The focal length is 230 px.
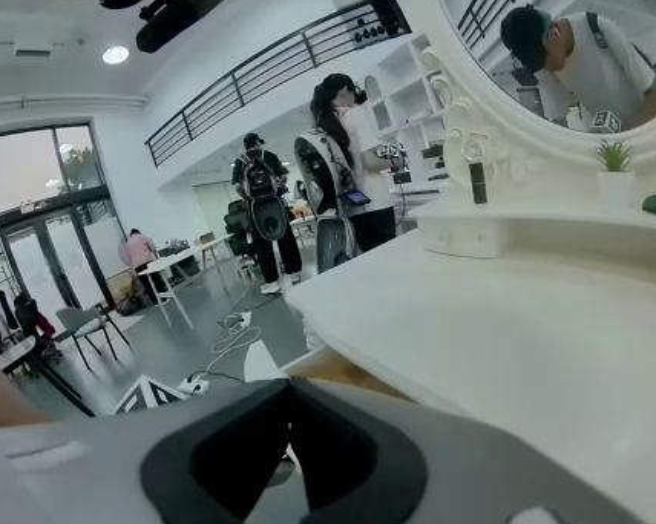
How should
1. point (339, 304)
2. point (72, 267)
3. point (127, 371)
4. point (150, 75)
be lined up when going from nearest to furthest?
point (339, 304), point (127, 371), point (72, 267), point (150, 75)

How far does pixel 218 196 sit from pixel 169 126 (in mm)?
2051

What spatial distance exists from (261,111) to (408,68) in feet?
8.999

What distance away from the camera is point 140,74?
10.380 feet

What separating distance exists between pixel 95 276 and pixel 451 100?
18.095ft

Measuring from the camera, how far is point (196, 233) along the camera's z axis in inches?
201.17

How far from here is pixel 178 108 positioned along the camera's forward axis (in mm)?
3735

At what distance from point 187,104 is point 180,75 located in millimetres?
791

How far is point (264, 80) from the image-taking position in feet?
10.725

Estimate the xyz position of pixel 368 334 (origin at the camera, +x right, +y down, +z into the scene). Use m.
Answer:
(0.055, 0.096, 0.301)

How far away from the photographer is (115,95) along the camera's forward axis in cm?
313.7

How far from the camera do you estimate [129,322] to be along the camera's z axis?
2695 millimetres

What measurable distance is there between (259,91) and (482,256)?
14.421 feet

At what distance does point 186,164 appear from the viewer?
4.169m

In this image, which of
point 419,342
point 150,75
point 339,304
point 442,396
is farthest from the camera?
point 150,75

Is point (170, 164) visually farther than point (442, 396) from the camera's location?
Yes

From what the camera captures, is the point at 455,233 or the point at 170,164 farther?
the point at 170,164

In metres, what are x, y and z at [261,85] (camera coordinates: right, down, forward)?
(-1.030, -3.040, 3.275)

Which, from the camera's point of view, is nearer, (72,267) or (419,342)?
(419,342)

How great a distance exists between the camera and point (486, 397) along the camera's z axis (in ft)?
0.563

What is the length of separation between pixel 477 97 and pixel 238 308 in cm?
248.5

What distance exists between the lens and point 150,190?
432.2 centimetres

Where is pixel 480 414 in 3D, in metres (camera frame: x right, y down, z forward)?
(0.130, 0.123, 0.159)
